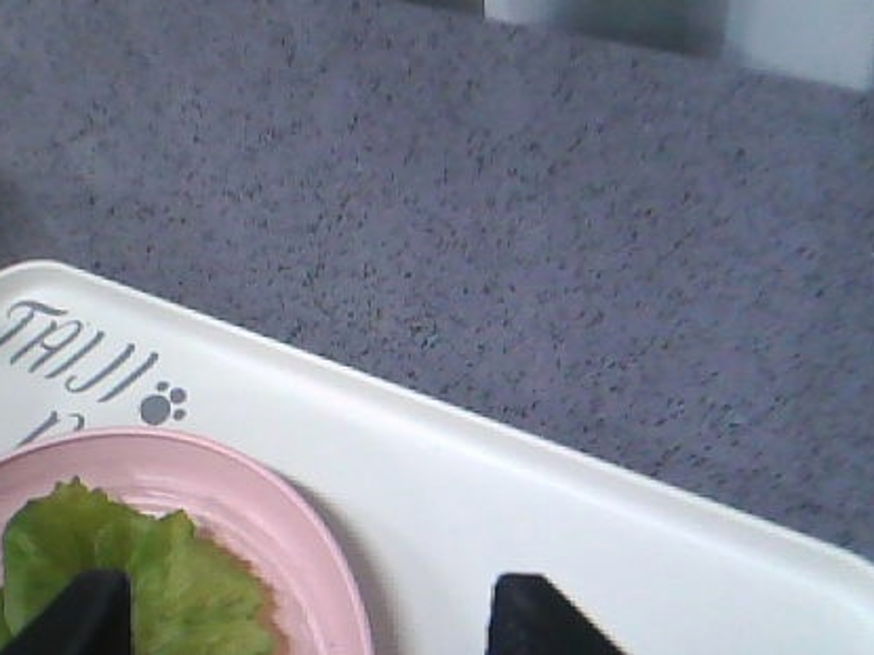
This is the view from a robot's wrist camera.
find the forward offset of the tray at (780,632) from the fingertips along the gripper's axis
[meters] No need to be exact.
0.16

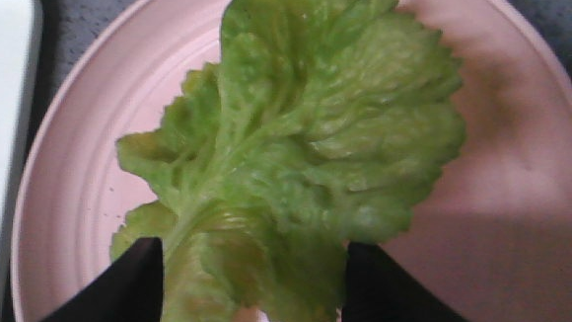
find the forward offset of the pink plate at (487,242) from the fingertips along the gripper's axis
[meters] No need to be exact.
0.03

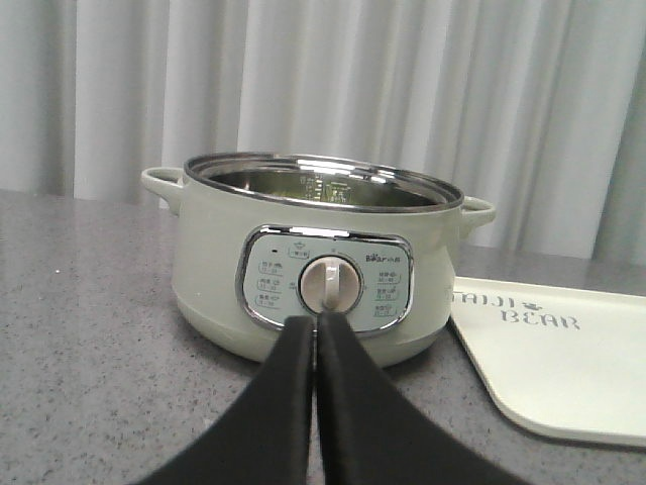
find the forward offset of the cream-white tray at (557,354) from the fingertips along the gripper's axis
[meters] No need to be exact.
0.26

